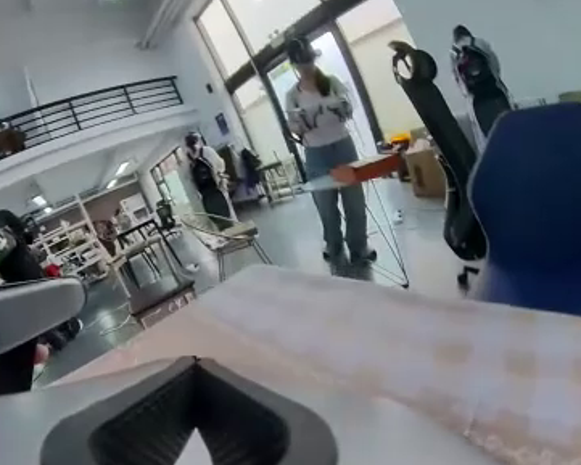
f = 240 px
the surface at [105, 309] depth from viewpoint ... 2.3 metres.
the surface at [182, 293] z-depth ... 1.1 metres.
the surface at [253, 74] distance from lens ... 3.9 metres.
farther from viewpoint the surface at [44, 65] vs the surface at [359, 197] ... The surface at [44, 65].
